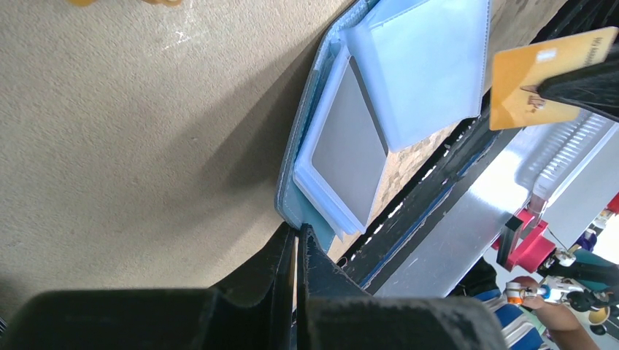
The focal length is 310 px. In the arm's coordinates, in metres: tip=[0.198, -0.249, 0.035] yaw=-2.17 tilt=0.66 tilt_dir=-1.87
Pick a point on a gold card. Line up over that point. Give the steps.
Gold card: at (525, 65)
Going straight down, the gripper lands at: (265, 195)
Error right in the image: about 0.153 m
Error up in the image: about 0.052 m
Image right, in the arm's axes = (cos(yaw), sin(yaw)) = (cos(-2.17), sin(-2.17)) = (-0.564, -0.826)
Image up, in the arm's axes = (-sin(yaw), cos(yaw)) = (0.826, -0.564)
Move = error right * image right + error up * image up = 0.153 * (-0.564, -0.826) + 0.052 * (0.826, -0.564) = (-0.043, -0.156) m
New position = tip + move = (0.198, -0.249) + (-0.043, -0.156) = (0.155, -0.405) m
Distance to move = sqrt((-0.043)^2 + (-0.156)^2) = 0.162 m
Lined up before moving (within 0.02 m)? 0.162 >= 0.02, so no
